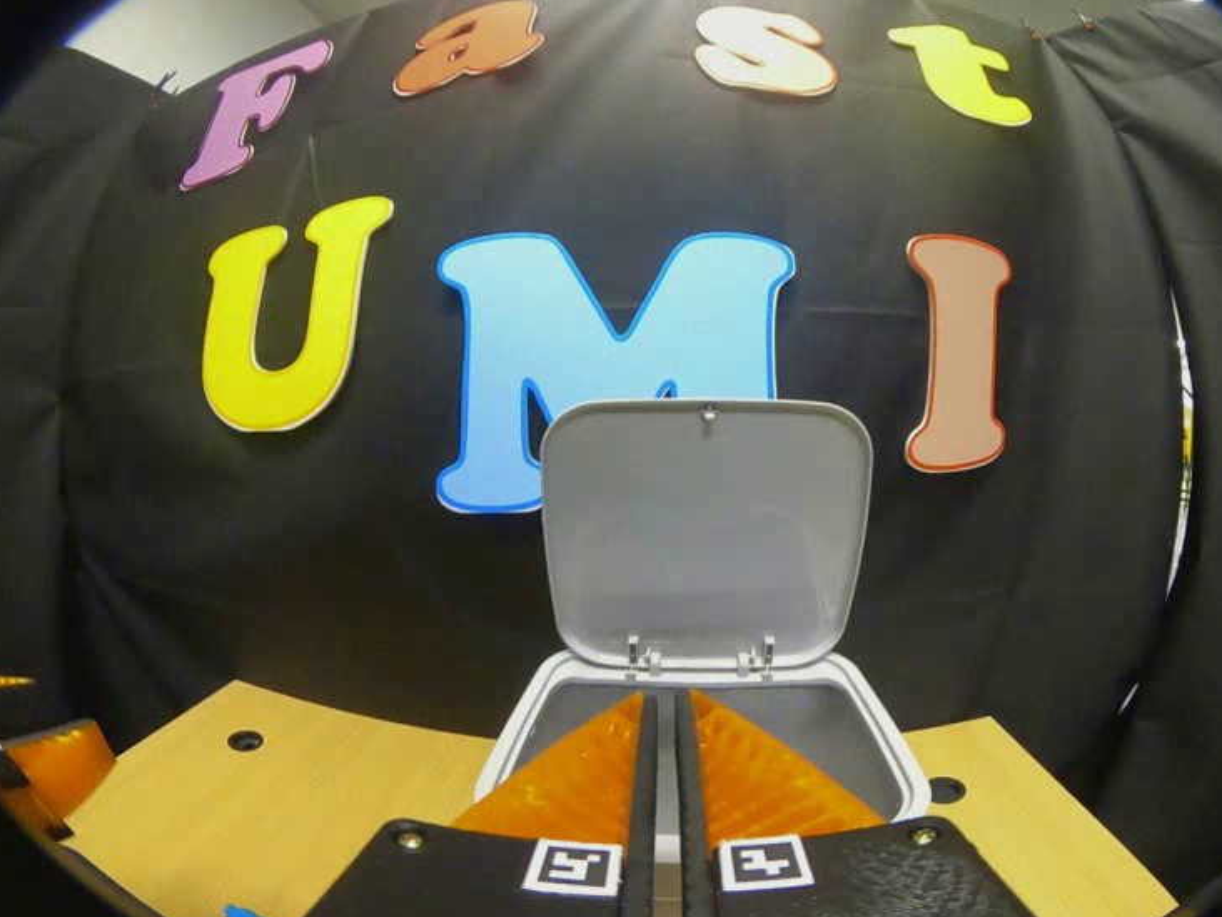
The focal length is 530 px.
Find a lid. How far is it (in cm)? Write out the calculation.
Location: (703, 490)
Endpoints: (545, 532), (863, 532)
Span in pixels = 863 - 545 = 318 px
Physical span ≈ 19.4 cm
Depth = focal length × physical span / span in pixels = 530 × 19.4 / 318 = 32.3 cm
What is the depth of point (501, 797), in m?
0.084
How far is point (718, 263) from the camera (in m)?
0.486
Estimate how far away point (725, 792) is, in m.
0.089
